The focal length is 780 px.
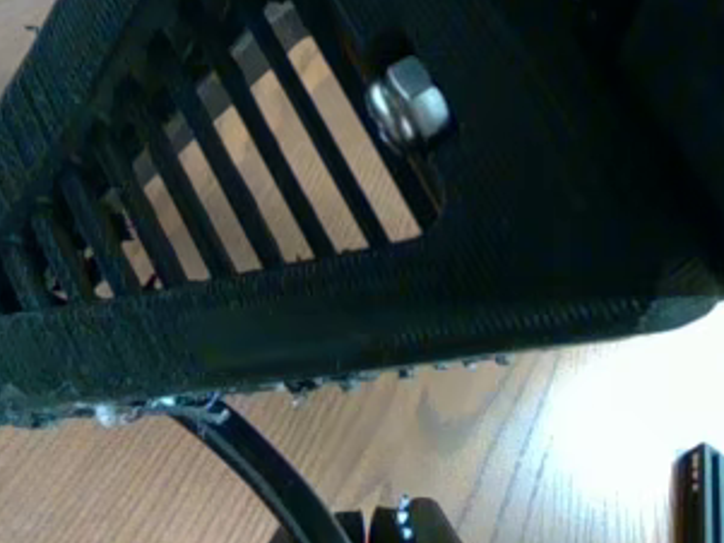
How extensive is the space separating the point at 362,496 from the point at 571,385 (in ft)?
0.71

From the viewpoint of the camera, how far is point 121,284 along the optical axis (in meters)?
0.07

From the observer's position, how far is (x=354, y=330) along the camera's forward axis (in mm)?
63

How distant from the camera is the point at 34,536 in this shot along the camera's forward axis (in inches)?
12.75

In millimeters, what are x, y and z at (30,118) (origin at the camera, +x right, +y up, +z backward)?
(-32, 15, -75)

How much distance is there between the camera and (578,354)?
594 millimetres

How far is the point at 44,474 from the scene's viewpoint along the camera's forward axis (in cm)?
34.2

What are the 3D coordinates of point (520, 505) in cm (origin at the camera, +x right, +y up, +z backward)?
(9.5, -14.1, -47.0)

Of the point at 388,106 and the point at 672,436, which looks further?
the point at 672,436

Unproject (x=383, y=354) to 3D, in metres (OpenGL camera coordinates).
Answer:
(0.002, -0.007, -0.063)

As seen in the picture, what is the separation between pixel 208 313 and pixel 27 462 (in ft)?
1.03

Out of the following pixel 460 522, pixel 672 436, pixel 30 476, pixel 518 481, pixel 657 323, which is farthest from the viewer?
pixel 672 436

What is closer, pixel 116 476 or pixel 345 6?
pixel 345 6

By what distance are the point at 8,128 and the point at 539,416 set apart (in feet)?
1.61

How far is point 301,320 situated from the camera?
0.214 feet

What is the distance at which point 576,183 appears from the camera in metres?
0.06

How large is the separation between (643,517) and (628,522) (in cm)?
1.5

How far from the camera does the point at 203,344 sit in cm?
6.9

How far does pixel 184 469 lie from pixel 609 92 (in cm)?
35.5

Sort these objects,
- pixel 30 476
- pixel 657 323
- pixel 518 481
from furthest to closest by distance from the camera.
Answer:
pixel 518 481
pixel 30 476
pixel 657 323

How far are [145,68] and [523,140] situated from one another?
0.04 meters

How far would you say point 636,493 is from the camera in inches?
20.77

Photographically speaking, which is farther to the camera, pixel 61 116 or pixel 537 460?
pixel 537 460
